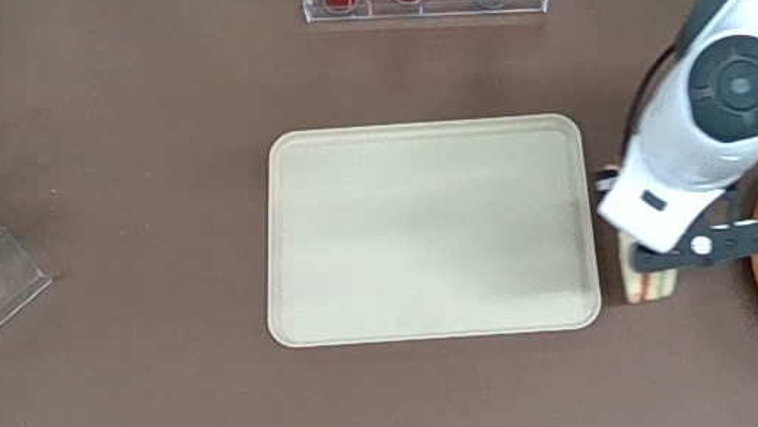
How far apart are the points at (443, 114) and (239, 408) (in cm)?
42.1
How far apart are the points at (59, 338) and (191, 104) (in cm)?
32.3
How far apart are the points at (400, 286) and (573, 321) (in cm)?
20.1
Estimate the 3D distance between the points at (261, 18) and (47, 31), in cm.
28.4
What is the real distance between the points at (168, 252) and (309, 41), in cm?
32.2
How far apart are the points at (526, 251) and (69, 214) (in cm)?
55.4
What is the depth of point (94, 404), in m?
1.062
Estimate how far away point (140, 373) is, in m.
1.072
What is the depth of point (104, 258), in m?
1.129
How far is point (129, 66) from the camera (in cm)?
122.9
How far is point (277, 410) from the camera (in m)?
1.051
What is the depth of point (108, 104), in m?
1.207
